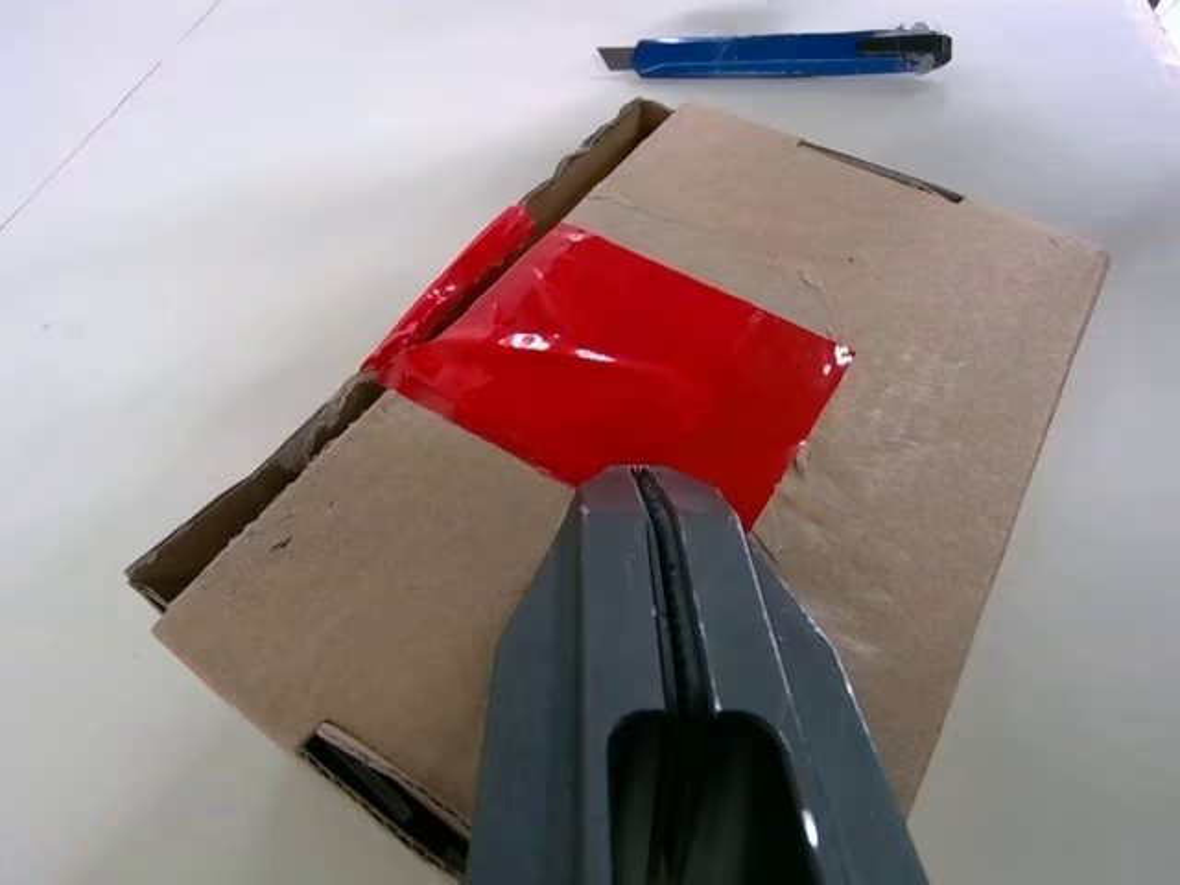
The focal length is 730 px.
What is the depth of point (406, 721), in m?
0.086
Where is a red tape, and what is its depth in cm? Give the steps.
Location: (609, 358)
Edge pixels: (468, 307), (795, 453)
Apparent size = sqrt((795 - 468)^2 + (453 - 307)^2) = 358 px
True size ≈ 5.8 cm
Depth = focal length * true size / apparent size = 730 * 5.8 / 358 = 11.8 cm
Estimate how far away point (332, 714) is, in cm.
8.6
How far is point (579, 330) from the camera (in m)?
0.120
